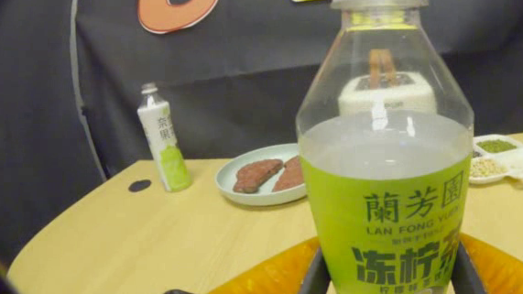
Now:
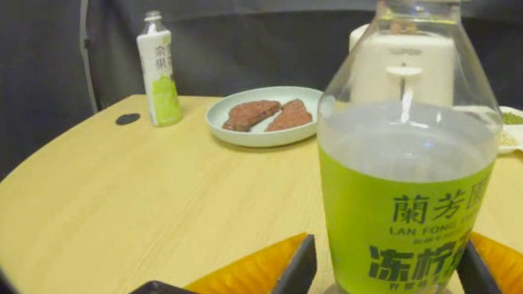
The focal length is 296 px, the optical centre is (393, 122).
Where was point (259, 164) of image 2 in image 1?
[272, 222]
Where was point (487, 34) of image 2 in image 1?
[465, 65]
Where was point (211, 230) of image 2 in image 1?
hidden
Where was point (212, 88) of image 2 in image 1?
[216, 151]
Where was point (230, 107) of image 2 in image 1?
[237, 169]
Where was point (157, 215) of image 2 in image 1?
[191, 274]
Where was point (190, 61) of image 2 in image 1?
[191, 128]
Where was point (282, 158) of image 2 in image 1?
[292, 214]
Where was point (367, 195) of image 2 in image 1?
moved
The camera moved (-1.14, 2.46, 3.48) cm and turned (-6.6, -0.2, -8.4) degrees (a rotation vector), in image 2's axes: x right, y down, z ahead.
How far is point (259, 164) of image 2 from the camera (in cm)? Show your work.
Same point in image 1: (272, 222)
Lens distortion: too large to triangulate
Depth ~ 32.4 cm
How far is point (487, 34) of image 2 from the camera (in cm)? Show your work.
Same point in image 1: (465, 65)
Lens distortion: too large to triangulate
Depth ~ 56.8 cm
